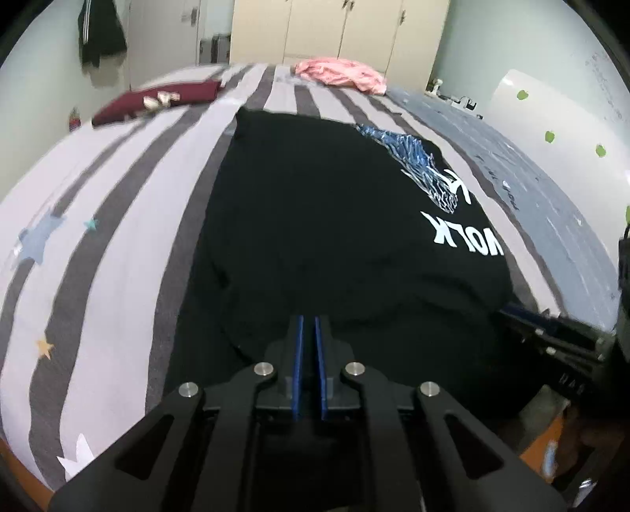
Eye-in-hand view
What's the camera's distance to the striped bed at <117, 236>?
15.0 centimetres
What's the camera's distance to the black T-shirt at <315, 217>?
16.2 centimetres
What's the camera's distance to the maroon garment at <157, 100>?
33.4 centimetres
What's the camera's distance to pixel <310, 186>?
17.9 centimetres
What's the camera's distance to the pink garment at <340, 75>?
63.1 centimetres
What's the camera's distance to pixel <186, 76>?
65.5 centimetres
